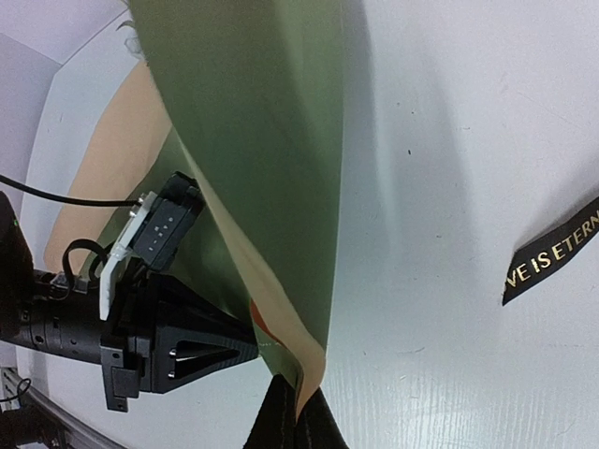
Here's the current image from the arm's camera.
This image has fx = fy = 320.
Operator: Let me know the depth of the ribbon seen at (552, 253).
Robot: 153 millimeters
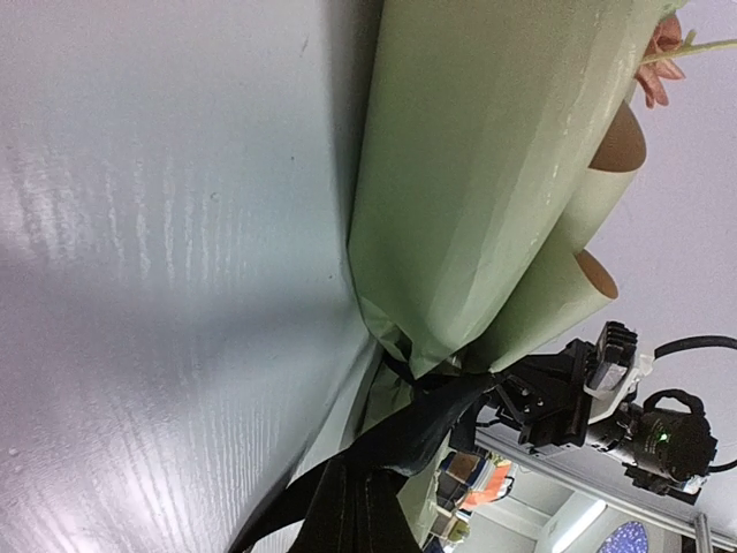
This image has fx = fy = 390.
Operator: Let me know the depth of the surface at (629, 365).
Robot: 224 millimeters
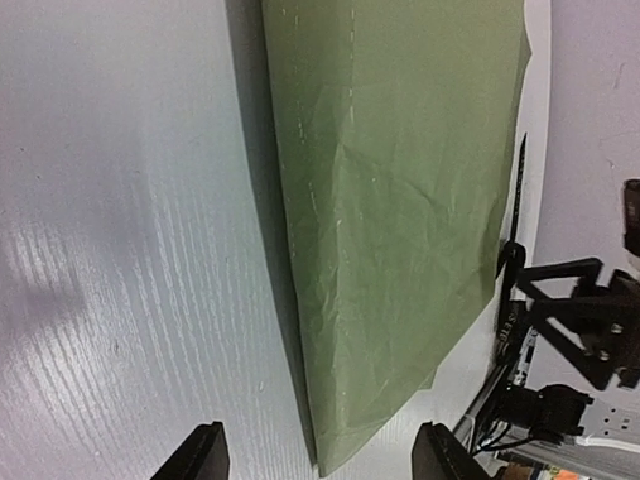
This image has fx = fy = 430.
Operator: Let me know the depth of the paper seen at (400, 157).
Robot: 167 millimeters
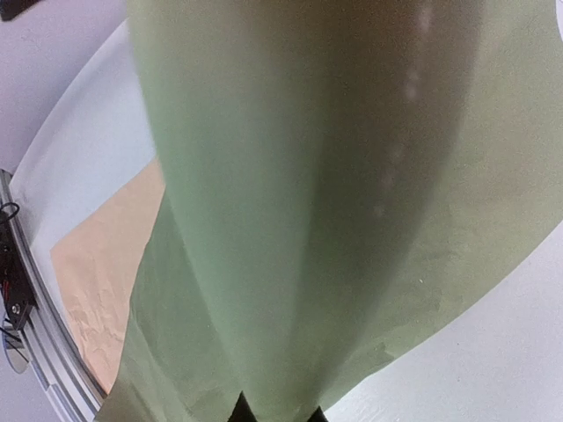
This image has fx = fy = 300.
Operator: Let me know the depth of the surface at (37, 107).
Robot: 384 millimeters
